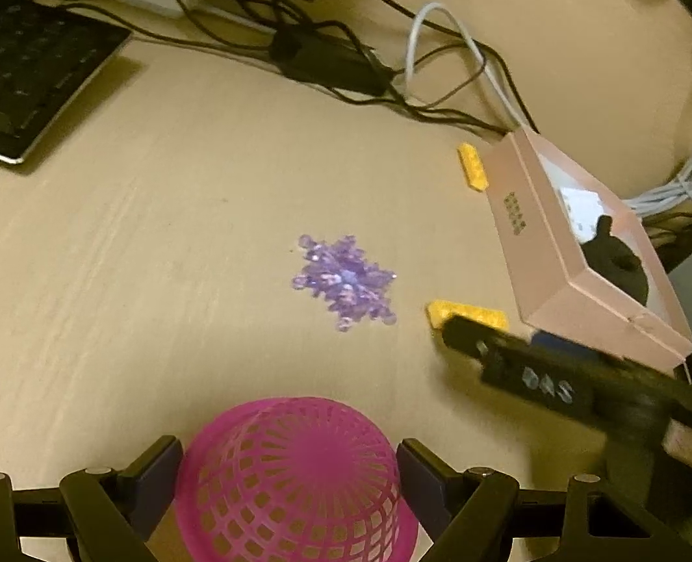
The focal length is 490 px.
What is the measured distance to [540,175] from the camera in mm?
383

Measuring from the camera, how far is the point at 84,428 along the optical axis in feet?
0.52

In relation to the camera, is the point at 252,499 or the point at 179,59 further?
the point at 179,59

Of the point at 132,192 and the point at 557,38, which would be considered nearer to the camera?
the point at 132,192

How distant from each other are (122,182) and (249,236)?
0.250 ft

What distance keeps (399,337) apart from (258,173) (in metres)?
0.13

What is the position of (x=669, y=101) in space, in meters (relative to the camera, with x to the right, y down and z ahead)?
(0.389, -0.221, 0.458)

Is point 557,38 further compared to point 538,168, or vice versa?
point 557,38

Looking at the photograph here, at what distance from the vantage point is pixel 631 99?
1.541 feet

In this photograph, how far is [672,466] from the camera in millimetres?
159

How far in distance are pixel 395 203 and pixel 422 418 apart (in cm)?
16.6

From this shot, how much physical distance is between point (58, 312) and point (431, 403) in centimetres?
19.1

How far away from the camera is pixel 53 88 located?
21.3cm

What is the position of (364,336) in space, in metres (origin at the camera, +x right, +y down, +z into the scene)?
(0.010, 0.029, 0.260)

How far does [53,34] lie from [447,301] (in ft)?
0.98

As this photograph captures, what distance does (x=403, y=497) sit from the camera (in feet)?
0.42

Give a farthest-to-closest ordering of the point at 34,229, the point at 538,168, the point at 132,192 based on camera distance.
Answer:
the point at 538,168, the point at 132,192, the point at 34,229

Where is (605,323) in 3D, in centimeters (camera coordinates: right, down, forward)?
(20.5, 2.8, 34.3)

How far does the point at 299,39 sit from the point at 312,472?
37.6 cm

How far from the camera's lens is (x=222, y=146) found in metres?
0.30

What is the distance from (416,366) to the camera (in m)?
0.27

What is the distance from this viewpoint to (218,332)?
0.21 meters

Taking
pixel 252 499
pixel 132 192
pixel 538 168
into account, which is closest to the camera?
pixel 252 499
